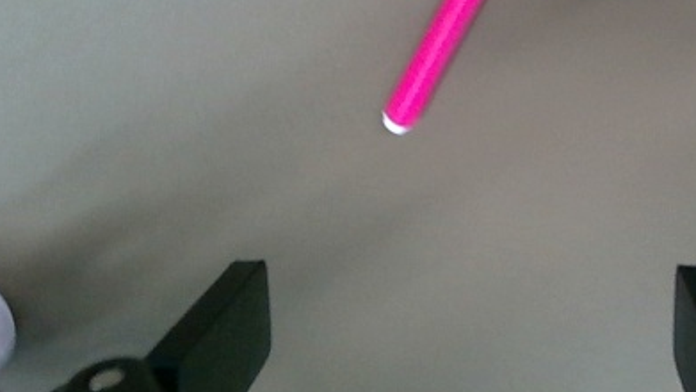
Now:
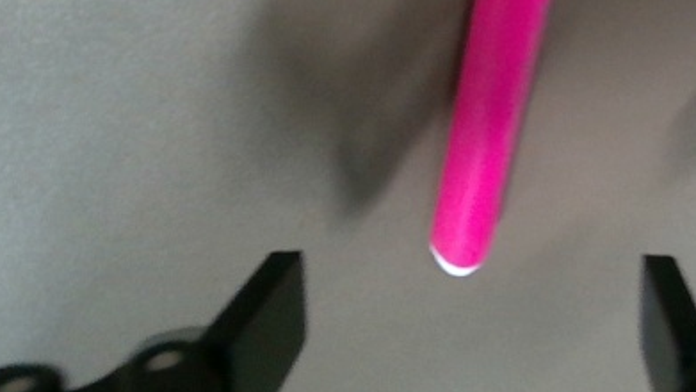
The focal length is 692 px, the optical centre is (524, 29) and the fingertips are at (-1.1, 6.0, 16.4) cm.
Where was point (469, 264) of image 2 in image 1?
[407, 124]
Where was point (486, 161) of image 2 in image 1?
[433, 63]
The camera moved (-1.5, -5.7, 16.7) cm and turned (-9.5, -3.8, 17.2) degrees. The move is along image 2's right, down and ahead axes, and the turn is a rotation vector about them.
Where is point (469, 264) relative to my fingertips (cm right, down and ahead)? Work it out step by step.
Match in image 1: (407, 124)
Lens distortion: small
With the camera's turn undone = (407, 124) rotated by (9.5, 3.8, -17.2) degrees = (470, 33)
Disparity in y = 33 − 264 = -231 px
Pixels from centre = 33 − 29 = 4 px
Depth = (focal length × move down − pixels from centre × move ahead) / disparity = (692 × (-5.7) − 4 × 16.7) / (-231) = (-3944.4 − 66.8) / (-231) = -4011.2 / (-231) = 17.4 cm
Right of the camera = (x − centre x) × depth / focal length = (469 − 524) × 17.4 / 692 = -1.4 cm
Down from the camera = (y − centre y) × depth / focal length = (264 − 29) × 17.4 / 692 = 5.9 cm
From the fingertips = (right, down, depth) − fingertips = (-1.4, 5.9, 17.4) − (-1.1, 6.0, 16.4) = (-0.3, -0.1, 1.0) cm
Between the fingers? maybe
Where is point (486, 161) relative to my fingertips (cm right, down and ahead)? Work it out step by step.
Match in image 1: (433, 63)
Lens distortion: small
With the camera's turn undone = (433, 63) rotated by (9.5, 3.8, -17.2) degrees = (476, -32)
Disparity in y = -32 − 161 = -193 px
Pixels from centre = -32 − 29 = -61 px
Depth = (focal length × move down − pixels from centre × move ahead) / disparity = (692 × (-5.7) − (-61) × 16.7) / (-193) = (-3944.4 − (-1018.7)) / (-193) = -2925.7 / (-193) = 15.2 cm
Right of the camera = (x − centre x) × depth / focal length = (486 − 524) × 15.2 / 692 = -0.8 cm
Down from the camera = (y − centre y) × depth / focal length = (161 − 29) × 15.2 / 692 = 2.9 cm
From the fingertips = (right, down, depth) − fingertips = (-0.8, 2.9, 15.2) − (-1.1, 6.0, 16.4) = (0.3, -3.1, -1.2) cm
Between the fingers? no
